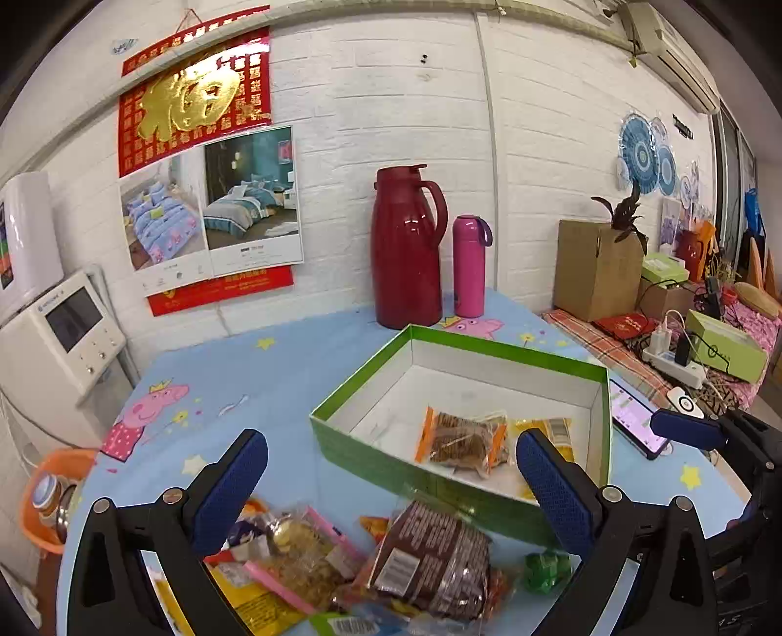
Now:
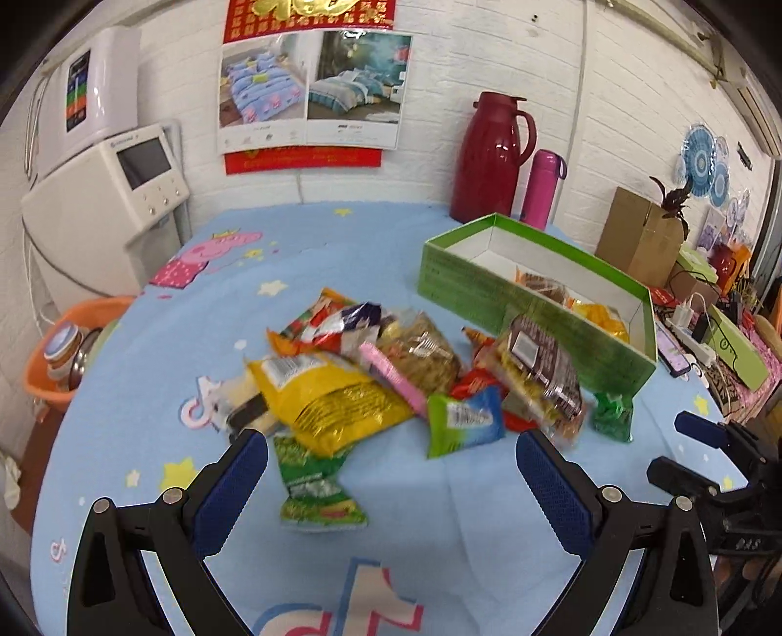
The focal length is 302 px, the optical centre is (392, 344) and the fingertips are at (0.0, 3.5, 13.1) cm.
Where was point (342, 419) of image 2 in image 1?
out of view
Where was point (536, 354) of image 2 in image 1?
[413, 574]
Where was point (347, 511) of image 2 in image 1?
out of view
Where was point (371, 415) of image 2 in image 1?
[264, 625]
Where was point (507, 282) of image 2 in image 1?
[397, 459]
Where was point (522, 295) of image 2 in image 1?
[418, 472]
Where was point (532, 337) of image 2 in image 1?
[414, 547]
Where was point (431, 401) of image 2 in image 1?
[315, 617]
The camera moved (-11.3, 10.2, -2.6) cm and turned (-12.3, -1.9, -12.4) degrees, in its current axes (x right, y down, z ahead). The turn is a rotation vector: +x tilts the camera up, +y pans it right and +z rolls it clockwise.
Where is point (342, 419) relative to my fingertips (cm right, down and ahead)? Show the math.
Same point in image 1: out of view, so can't triangulate
Depth ≈ 17.6 cm
Right of the camera ≈ -3.0 cm
Down from the camera ≈ 4.5 cm
Offset = (right, down, depth) - fingertips = (-3.0, 4.5, 17.6) - (0.0, 3.5, 13.1) = (-3.0, 1.0, 4.5) cm
If I closed now, would that point be between the fingertips? no
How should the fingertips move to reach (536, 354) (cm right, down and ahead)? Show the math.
Same point in image 1: (413, 574)
Lens distortion: too large to triangulate
Depth ≈ 20.0 cm
Right of the camera ≈ 10.4 cm
Down from the camera ≈ 0.8 cm
Offset = (right, down, depth) - fingertips = (10.4, 0.8, 20.0) - (0.0, 3.5, 13.1) = (10.4, -2.7, 6.9) cm
If I closed now, would that point be between the fingertips? no
